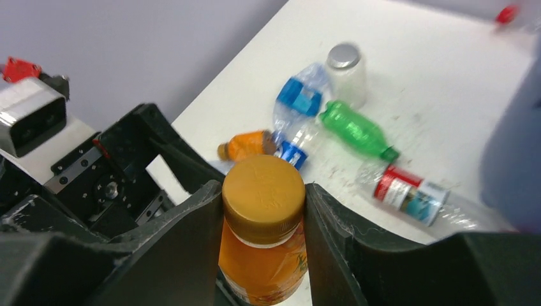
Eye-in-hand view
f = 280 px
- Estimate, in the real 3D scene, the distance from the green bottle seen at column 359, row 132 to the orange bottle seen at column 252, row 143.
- 7.8 inches
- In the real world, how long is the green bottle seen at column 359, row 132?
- 6.0 inches
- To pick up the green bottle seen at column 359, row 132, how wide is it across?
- 2.2 inches
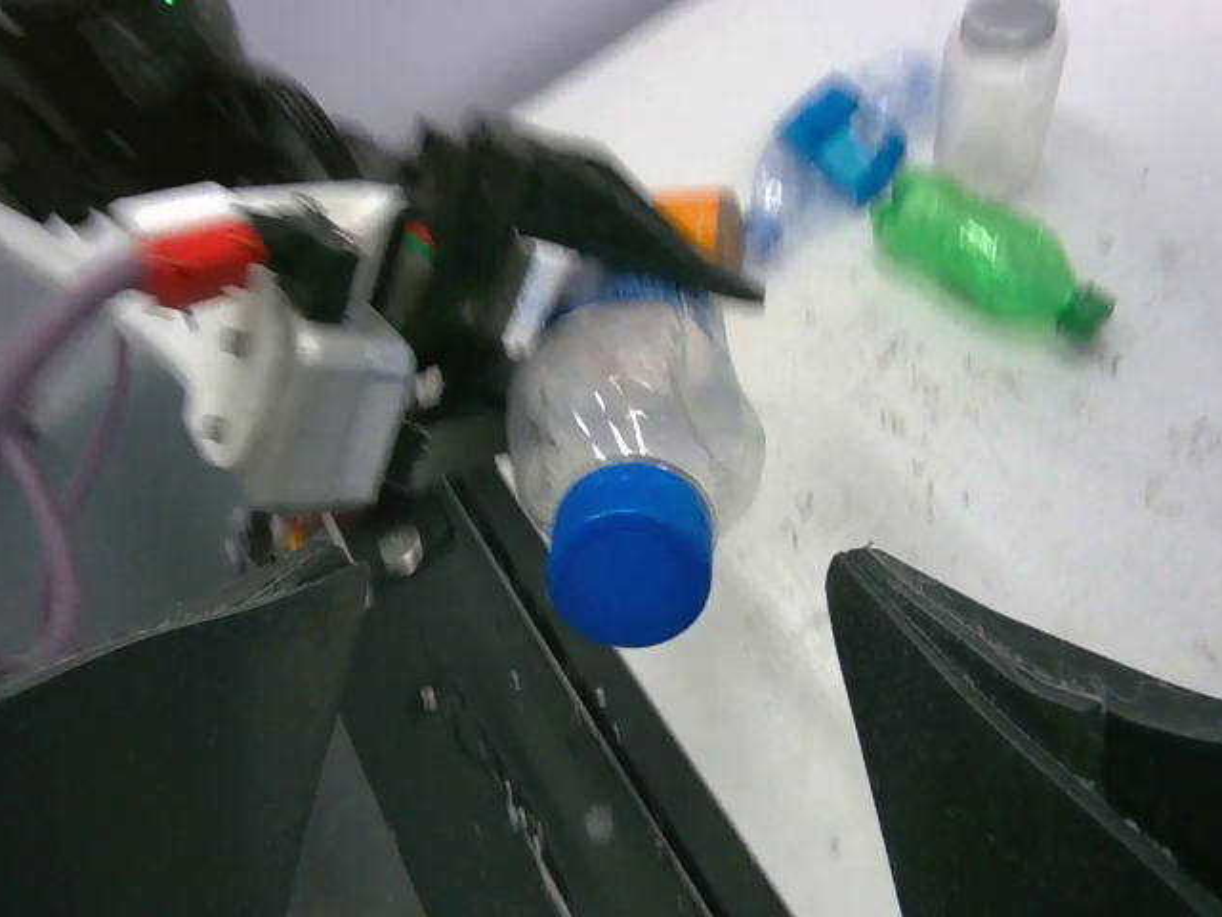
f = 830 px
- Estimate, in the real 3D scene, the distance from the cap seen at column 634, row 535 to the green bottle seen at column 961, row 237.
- 18.5 inches
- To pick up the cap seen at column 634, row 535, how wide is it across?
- 1.1 inches
